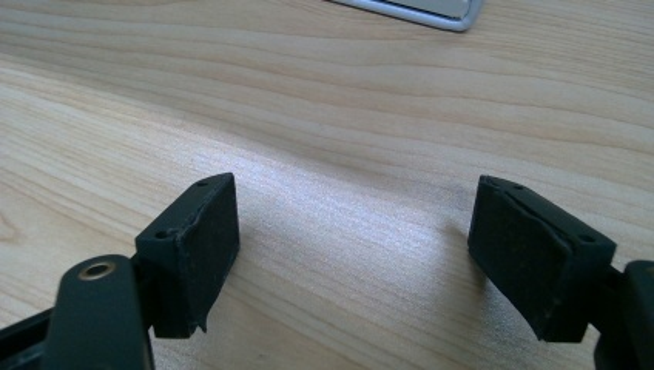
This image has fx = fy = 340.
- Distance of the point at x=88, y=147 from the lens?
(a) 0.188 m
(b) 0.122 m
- (b)
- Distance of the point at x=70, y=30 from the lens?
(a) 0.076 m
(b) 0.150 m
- (b)
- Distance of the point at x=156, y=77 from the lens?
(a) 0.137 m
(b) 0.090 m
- (a)
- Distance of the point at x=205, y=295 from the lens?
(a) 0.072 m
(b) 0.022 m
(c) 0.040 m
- (a)
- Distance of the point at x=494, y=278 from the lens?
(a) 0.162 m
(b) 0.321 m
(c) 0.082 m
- (c)
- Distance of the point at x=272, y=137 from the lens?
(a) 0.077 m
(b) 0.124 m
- (b)
